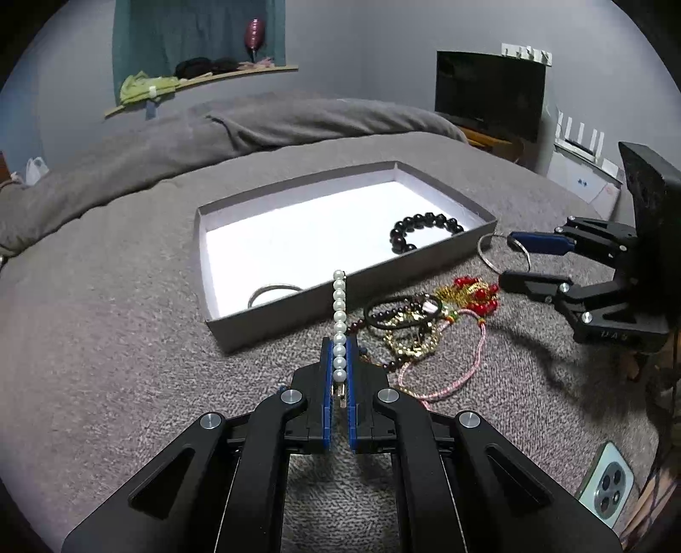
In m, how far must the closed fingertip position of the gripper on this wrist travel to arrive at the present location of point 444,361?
0.078

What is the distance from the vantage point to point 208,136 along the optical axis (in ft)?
1.690

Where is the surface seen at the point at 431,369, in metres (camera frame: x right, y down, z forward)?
(0.059, 0.057, 0.157)

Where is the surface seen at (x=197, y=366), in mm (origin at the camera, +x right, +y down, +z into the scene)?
(-104, 62, 163)

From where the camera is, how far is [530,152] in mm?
1018

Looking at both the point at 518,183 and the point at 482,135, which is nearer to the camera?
the point at 518,183

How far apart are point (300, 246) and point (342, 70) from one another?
2440mm

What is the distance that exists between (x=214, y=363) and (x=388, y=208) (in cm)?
26.2

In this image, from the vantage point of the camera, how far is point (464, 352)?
0.164m

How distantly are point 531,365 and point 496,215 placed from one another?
0.789ft

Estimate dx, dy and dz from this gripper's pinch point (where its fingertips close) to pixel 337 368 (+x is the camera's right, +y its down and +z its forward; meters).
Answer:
(-0.001, 0.001, -0.027)

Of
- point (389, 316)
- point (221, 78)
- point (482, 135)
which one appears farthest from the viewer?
point (221, 78)

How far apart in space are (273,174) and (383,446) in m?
0.468

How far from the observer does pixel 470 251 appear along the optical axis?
0.247 meters

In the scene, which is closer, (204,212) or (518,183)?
(204,212)

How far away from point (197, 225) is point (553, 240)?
0.342 metres

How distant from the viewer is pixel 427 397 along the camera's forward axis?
0.141 meters

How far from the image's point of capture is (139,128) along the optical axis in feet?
2.428

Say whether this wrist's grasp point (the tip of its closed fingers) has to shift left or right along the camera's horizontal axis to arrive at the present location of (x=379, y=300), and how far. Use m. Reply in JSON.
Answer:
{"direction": "right", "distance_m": 0.030}

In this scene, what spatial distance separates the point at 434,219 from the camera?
286mm

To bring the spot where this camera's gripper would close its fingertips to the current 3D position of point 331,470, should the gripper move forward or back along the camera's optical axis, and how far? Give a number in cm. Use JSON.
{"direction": "back", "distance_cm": 1.8}

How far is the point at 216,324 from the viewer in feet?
0.490

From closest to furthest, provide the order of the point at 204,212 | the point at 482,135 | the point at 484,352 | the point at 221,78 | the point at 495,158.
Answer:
the point at 484,352, the point at 204,212, the point at 495,158, the point at 482,135, the point at 221,78

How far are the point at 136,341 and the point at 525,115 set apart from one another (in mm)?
1562

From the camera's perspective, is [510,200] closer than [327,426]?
No

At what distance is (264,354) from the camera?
170 millimetres

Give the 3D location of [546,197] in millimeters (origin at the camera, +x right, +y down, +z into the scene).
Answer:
(397, -161, 371)
